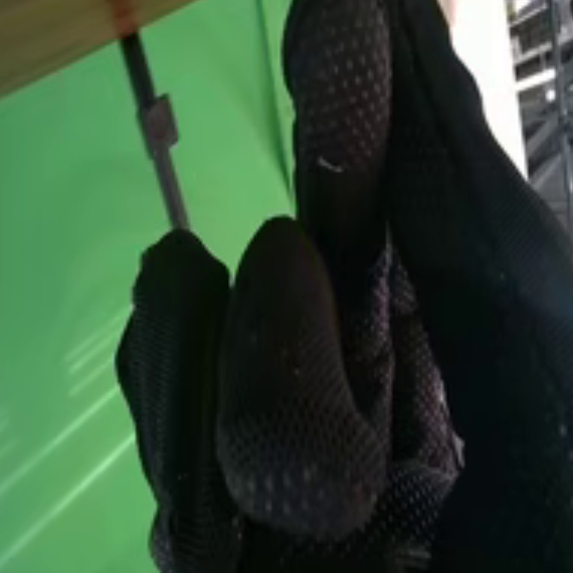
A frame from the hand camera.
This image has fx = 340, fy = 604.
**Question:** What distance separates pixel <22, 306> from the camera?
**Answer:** 40.1 inches

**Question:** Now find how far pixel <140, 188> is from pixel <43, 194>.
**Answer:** 10.2 inches

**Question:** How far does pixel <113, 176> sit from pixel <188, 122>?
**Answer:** 9.9 inches

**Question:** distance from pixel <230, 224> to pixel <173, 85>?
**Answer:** 12.3 inches

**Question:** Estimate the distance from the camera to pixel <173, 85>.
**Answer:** 43.7 inches

